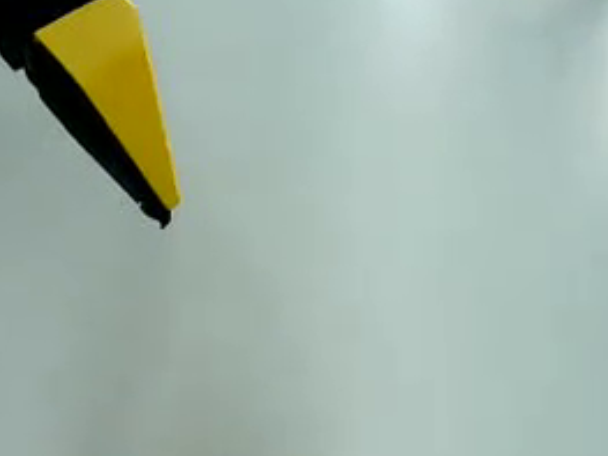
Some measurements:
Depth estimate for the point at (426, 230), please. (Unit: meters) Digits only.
0.197
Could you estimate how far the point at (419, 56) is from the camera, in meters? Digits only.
0.255
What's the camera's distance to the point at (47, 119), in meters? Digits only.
0.208
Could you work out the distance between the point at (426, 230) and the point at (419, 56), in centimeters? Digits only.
11.2
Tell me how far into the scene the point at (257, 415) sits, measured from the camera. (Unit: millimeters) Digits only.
152
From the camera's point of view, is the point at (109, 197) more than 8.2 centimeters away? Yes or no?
Yes
